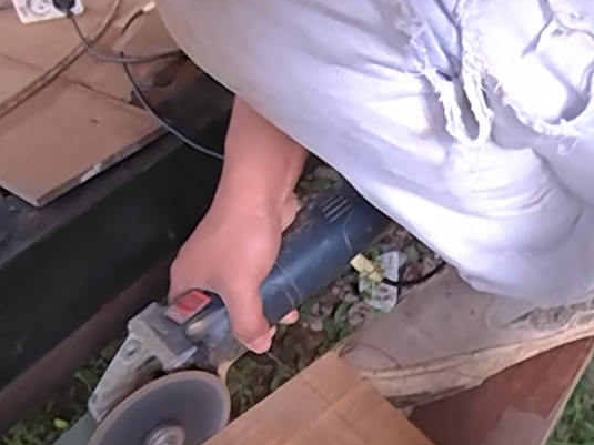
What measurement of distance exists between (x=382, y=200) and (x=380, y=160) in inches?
2.46

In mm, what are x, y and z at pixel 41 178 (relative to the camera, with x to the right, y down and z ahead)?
(-288, -49, 734)

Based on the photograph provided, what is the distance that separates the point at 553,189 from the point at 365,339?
0.198 metres

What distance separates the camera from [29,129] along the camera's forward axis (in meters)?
0.824

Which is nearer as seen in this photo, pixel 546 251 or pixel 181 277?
pixel 546 251

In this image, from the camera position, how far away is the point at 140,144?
0.775 metres

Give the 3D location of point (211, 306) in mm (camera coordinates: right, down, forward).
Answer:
(-59, 59, 444)

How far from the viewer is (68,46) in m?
0.965

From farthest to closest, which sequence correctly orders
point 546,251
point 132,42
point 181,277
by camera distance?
point 132,42 → point 181,277 → point 546,251

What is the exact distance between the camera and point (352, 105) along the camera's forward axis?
0.276m

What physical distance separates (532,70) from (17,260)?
1.850ft

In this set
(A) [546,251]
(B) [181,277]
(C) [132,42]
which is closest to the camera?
(A) [546,251]

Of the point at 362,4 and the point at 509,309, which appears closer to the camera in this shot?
the point at 362,4

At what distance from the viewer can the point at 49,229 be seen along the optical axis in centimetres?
69.3

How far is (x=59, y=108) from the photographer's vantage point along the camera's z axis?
2.802ft

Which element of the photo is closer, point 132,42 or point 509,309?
point 509,309

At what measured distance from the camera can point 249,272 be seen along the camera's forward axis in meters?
0.437

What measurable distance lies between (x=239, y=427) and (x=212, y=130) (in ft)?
1.465

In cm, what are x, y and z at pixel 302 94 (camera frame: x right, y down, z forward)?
(0.3, -5.5, 27.8)

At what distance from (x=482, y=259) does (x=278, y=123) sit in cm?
16.2

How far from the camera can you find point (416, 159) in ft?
0.984

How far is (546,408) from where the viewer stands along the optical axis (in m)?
0.462

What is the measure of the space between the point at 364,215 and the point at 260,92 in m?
0.217
